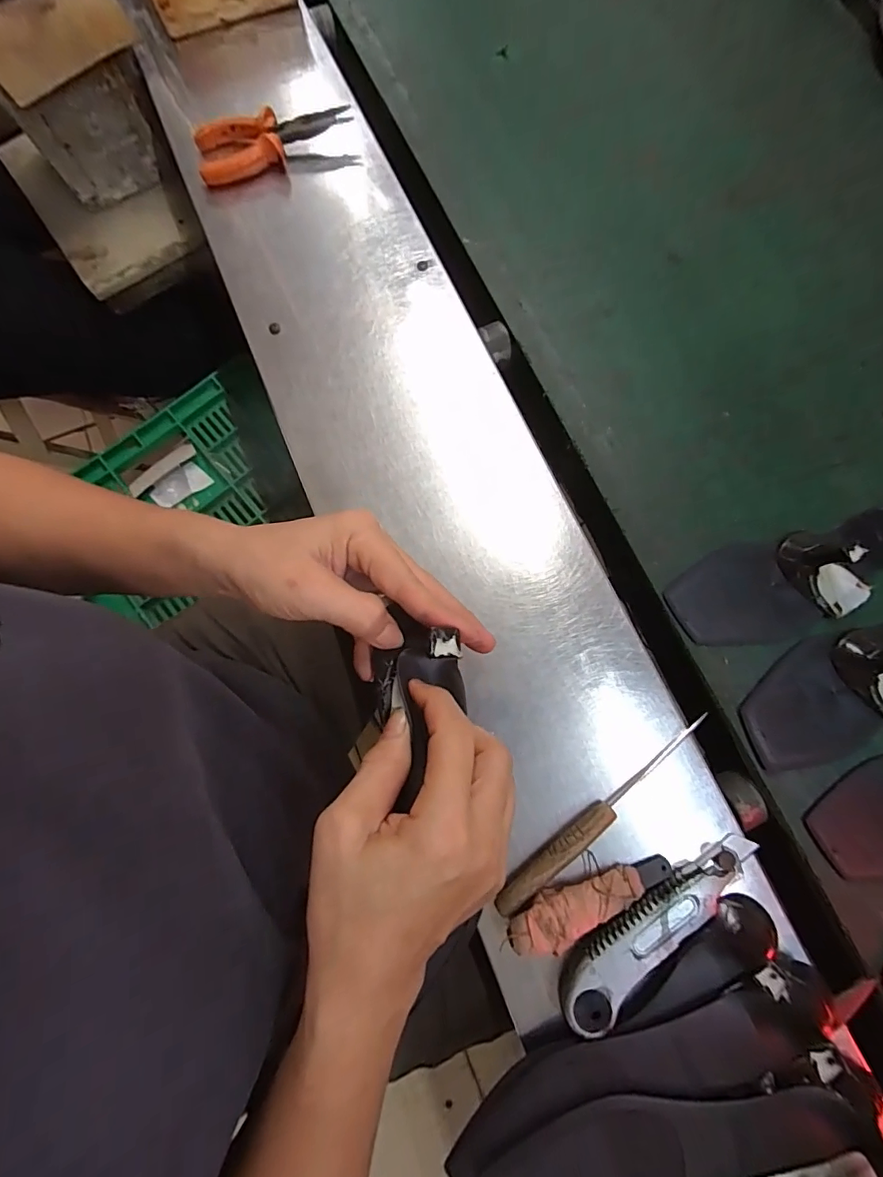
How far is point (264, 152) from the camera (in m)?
0.47
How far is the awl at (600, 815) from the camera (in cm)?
33.6
